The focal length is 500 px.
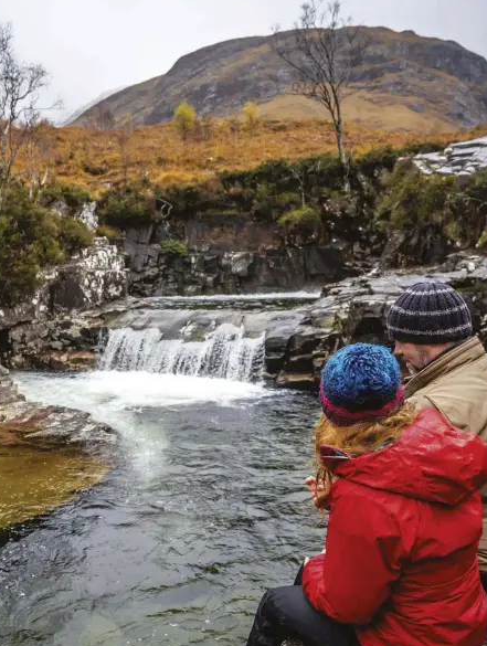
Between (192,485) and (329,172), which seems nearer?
(192,485)

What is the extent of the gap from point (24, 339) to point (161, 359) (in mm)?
5044

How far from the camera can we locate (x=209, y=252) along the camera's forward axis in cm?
2460

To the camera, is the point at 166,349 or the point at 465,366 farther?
the point at 166,349

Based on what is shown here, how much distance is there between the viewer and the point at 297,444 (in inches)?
336

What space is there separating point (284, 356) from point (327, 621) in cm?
1054

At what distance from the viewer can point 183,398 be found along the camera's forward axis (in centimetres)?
1159

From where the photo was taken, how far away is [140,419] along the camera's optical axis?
1014cm

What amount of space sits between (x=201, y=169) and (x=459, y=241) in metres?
21.7

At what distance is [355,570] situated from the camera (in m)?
1.89

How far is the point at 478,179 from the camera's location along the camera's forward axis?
15.6 m

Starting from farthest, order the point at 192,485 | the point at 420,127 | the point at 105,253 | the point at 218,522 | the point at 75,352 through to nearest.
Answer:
the point at 420,127 > the point at 105,253 > the point at 75,352 > the point at 192,485 > the point at 218,522

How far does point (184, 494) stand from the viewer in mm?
6718

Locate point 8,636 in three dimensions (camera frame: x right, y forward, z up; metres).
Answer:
(-1.94, 4.08, -2.59)

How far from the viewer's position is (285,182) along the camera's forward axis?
1030 inches

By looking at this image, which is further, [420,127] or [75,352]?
[420,127]

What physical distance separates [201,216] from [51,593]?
22775 millimetres

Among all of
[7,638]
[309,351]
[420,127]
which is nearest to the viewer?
[7,638]

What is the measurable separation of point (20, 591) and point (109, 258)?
1731 centimetres

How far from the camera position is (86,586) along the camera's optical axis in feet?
15.5

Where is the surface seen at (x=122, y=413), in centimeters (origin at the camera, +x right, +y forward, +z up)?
(-258, 1056, -193)

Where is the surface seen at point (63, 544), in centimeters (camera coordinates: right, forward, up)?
(-198, 546, -245)

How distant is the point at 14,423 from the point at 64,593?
5.32 metres
